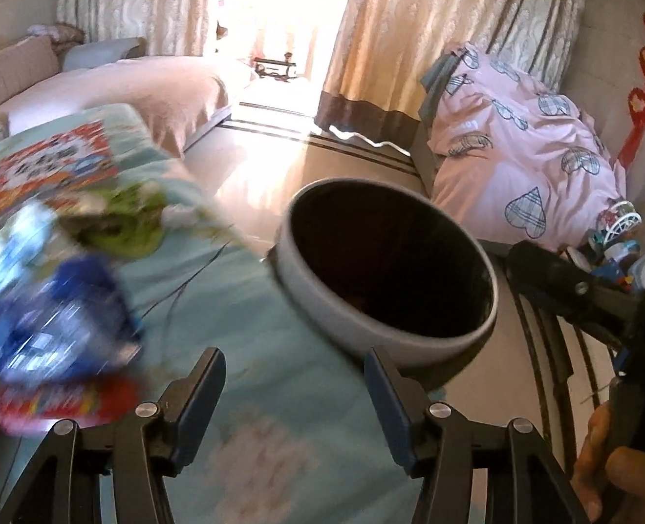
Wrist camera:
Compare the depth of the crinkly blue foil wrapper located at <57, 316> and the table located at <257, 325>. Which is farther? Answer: table
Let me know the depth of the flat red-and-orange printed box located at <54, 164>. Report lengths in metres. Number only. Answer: 0.214
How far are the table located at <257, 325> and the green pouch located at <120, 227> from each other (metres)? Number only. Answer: 0.137
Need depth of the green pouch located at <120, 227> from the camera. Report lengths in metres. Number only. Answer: 0.200
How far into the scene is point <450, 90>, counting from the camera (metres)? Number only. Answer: 1.190
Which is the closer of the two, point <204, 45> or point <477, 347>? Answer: point <477, 347>
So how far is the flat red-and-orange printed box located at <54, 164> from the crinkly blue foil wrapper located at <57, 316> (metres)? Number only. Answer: 0.241
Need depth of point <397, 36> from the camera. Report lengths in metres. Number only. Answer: 1.348
